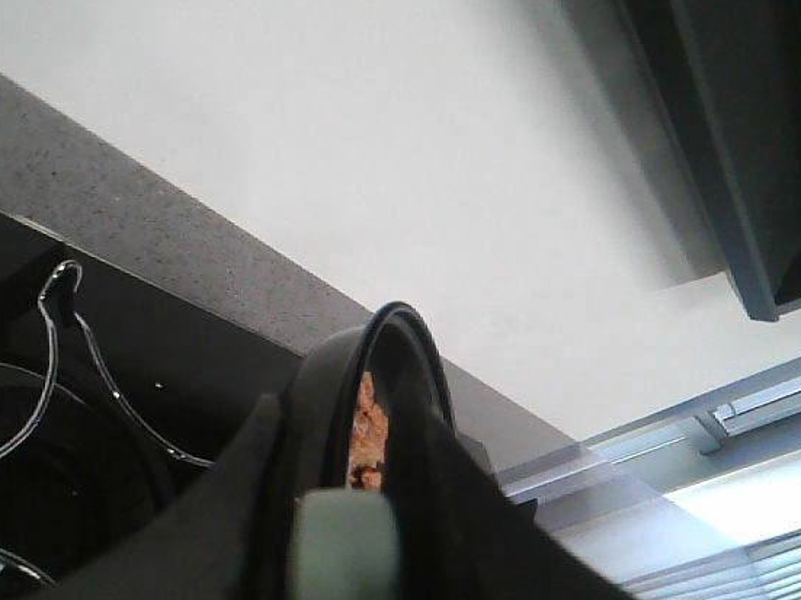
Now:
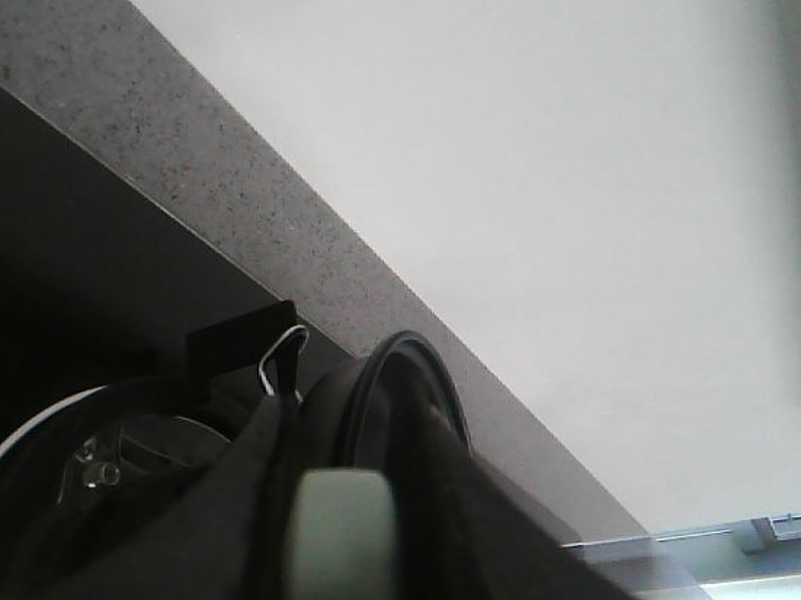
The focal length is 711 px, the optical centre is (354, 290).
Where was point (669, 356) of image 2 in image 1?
[521, 264]
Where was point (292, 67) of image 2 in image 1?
[74, 51]
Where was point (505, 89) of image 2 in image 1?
[271, 40]
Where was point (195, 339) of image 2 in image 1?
out of view
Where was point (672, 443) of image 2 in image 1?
[560, 348]
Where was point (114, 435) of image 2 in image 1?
out of view
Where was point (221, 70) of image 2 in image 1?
[11, 65]
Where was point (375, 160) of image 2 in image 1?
[183, 125]
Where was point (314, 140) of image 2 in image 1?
[120, 115]
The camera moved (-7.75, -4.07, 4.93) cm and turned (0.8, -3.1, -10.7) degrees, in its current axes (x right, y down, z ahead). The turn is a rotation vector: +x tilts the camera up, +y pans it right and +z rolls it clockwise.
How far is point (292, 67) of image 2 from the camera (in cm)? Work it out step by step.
In image 1: (74, 51)
Lens distortion: small
Corrected for the turn = (74, 51) rotated by (-0.8, 3.1, 10.7) degrees = (165, 23)
Parallax in x = 165 - 292 = -127 px
Pixels from centre = 165 - 354 = -189 px
Depth = (focal length * move right - pixels from centre * move ahead) / parallax = (711 * (-7.75) - (-189) * 4.93) / (-127) = (-5510.25 - (-931.77)) / (-127) = -4578.48 / (-127) = 36.1 cm
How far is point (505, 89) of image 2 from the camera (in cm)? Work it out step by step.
In image 1: (271, 40)
Lens distortion: small
Corrected for the turn = (271, 40) rotated by (-0.8, 3.1, 10.7) degrees = (356, 44)
Parallax in x = 356 - 505 = -149 px
Pixels from centre = 356 - 354 = 2 px
Depth = (focal length * move right - pixels from centre * move ahead) / parallax = (711 * (-7.75) - 2 * 4.93) / (-149) = (-5510.25 - 9.86) / (-149) = -5520.11 / (-149) = 37.0 cm
